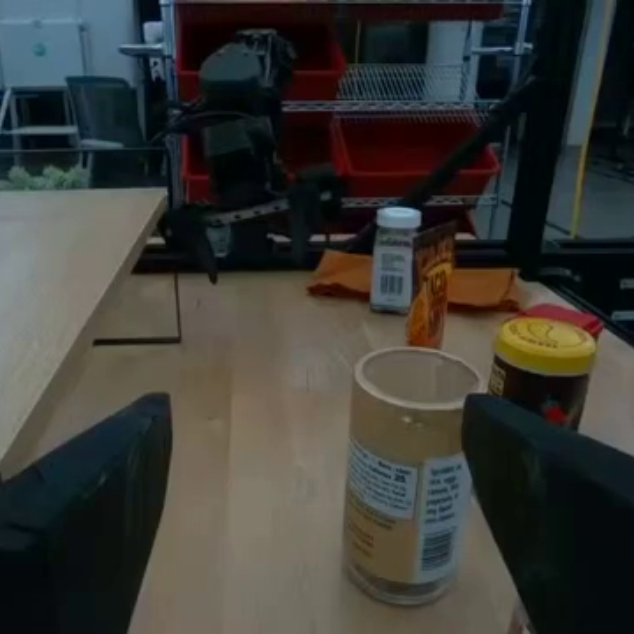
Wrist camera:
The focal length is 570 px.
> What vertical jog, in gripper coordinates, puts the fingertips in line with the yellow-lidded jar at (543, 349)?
down 57 millimeters
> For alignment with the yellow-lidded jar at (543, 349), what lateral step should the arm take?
right 130 millimeters
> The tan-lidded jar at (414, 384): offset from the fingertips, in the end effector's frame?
right 60 millimeters; down 67 millimeters; forward 152 millimeters
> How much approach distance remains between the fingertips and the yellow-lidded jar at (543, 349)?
172 millimeters
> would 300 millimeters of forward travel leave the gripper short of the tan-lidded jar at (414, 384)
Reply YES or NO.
NO
